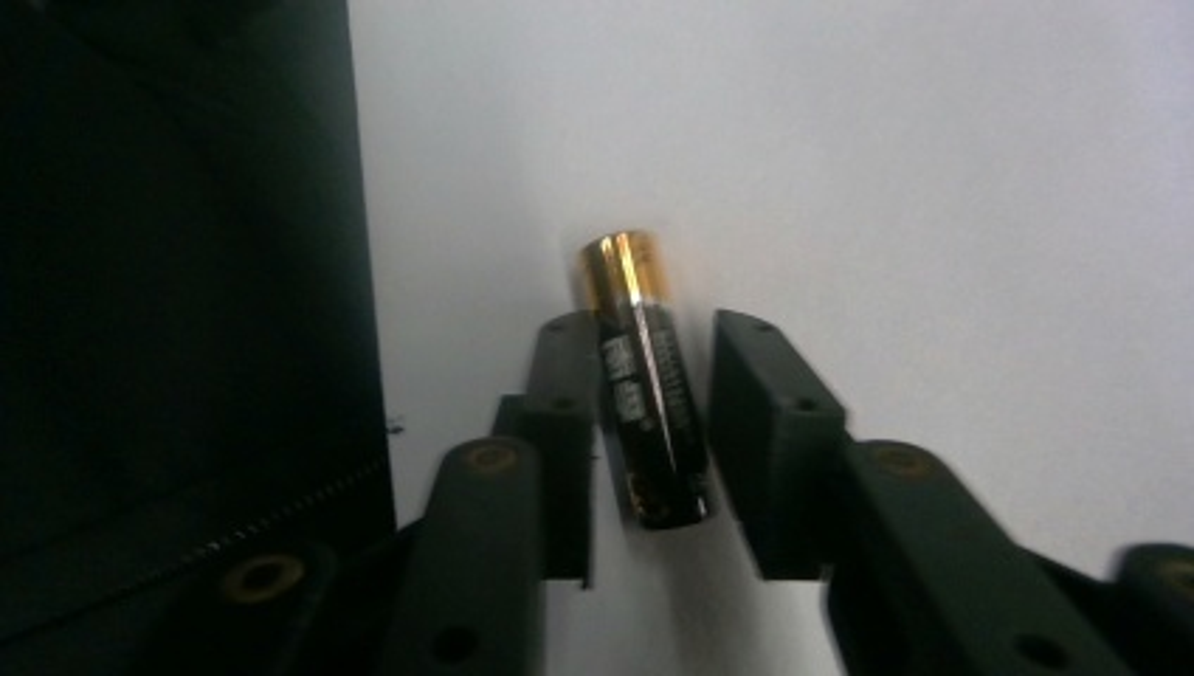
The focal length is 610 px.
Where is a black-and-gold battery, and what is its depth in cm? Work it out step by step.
Pixel: (651, 412)
Edges: (610, 235), (680, 525)
Apparent size = sqrt((680 - 610)^2 + (525 - 235)^2) = 298 px
Real size: about 4.9 cm
Distance from the camera = focal length * real size / apparent size = 610 * 4.9 / 298 = 10.0 cm
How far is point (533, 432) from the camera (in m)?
0.073
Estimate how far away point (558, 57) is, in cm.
12.4
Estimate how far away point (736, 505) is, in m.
0.083
